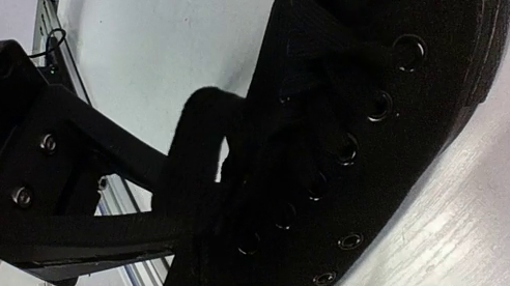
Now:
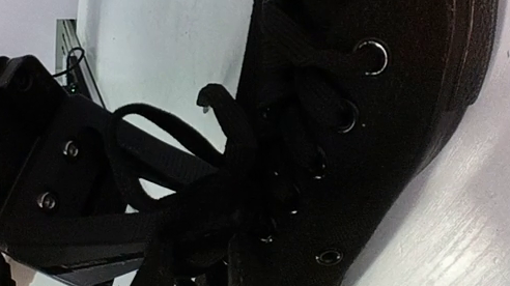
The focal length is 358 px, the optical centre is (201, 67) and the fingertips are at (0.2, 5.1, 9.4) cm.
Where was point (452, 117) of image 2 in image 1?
[466, 113]
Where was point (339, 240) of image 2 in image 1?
[361, 225]
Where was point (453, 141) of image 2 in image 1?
[461, 136]
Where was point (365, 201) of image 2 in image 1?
[387, 188]
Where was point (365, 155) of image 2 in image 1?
[394, 143]
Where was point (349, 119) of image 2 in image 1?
[384, 108]
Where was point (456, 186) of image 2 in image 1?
[460, 177]
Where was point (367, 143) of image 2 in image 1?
[397, 132]
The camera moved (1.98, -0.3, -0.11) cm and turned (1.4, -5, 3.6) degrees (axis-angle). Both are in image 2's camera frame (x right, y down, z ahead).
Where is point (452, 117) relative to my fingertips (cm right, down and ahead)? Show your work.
Same point in image 1: (466, 113)
Lens distortion: too large to triangulate
Depth by eye ≈ 7.9 cm
Right of the camera ≈ 6.7 cm
Down from the camera ≈ 1.3 cm
Offset = (right, down, depth) - fingertips = (6.7, 1.3, 7.9) - (0.2, 5.1, 9.4) = (6.5, -3.8, -1.5) cm
Would closing now pinch that exact spot? no
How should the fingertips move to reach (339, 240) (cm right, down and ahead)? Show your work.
Same point in image 1: (361, 225)
Lens distortion: too large to triangulate
Depth by eye ≈ 8.9 cm
Right of the camera ≈ 3.9 cm
Down from the camera ≈ 5.0 cm
Offset = (right, down, depth) - fingertips = (3.9, 5.0, 8.9) - (0.2, 5.1, 9.4) = (3.7, -0.1, -0.5) cm
Would closing now pinch that exact spot? maybe
